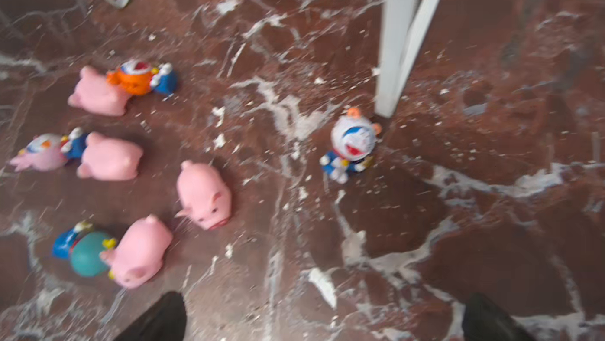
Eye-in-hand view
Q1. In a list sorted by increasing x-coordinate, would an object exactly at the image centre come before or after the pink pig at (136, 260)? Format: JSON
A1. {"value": "after"}

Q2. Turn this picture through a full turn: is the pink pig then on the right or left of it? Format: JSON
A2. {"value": "left"}

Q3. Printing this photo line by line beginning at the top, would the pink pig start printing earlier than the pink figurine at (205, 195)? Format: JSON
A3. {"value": "no"}

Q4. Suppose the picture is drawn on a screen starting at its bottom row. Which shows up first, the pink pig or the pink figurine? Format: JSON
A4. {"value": "the pink pig"}

